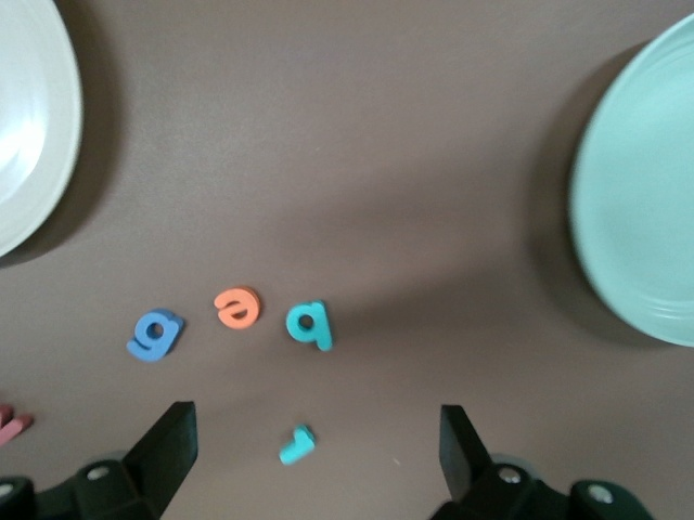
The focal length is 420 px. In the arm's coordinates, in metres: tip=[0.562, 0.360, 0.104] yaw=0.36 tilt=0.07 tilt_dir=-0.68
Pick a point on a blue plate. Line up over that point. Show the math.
Blue plate: at (632, 183)
Spot straight below the gripper: (325, 329)
Error right in the picture ≈ 0.189 m
Error up in the picture ≈ 0.088 m
Picture right, in the arm's axes = (cos(yaw), sin(yaw)) = (cos(0.36), sin(0.36)) = (0.936, 0.352)
Picture up, in the arm's axes = (-sin(yaw), cos(yaw)) = (-0.352, 0.936)
Move = error right * picture right + error up * picture up = 0.189 * (0.936, 0.352) + 0.088 * (-0.352, 0.936) = (0.146, 0.149) m
New position = tip + move = (0.562, 0.360) + (0.146, 0.149) = (0.708, 0.509) m
Distance to move = sqrt(0.146^2 + 0.149^2) = 0.209 m
Lined up before moving (within 0.02 m)? 0.209 >= 0.02, so no
